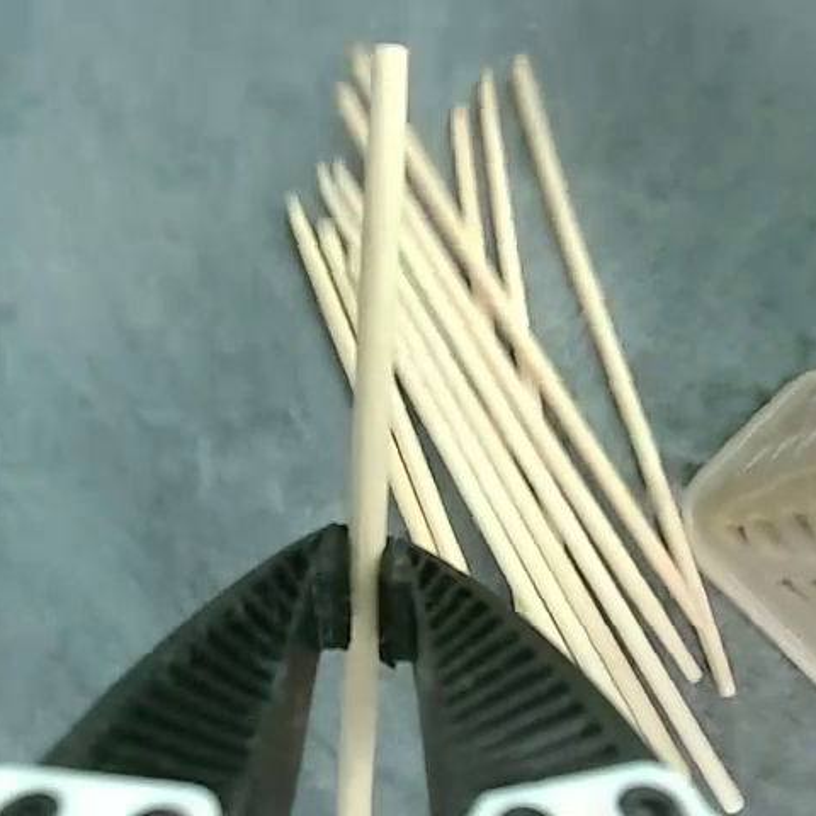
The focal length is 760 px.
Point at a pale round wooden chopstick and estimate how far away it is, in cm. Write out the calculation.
Location: (531, 111)
Endpoints: (514, 63), (726, 695)
Size in pixels = √((726 - 514)² + (695 - 63)²) = 667 px
Real size ≈ 19.8 cm
Distance from the camera = focal length · real size / size in pixels = 760 · 19.8 / 667 = 22.6 cm
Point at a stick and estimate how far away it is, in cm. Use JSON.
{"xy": [487, 92], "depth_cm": 24.5}
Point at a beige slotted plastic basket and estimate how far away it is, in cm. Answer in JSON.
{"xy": [815, 514], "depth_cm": 14.4}
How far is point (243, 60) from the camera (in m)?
0.249
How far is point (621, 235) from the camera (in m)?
0.235
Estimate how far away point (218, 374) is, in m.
0.227
